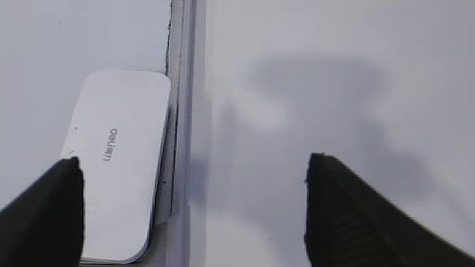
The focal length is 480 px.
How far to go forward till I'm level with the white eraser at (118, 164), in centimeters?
15.3cm
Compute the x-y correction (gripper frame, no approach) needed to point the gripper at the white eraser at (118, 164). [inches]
1.7in left, 3.7in down
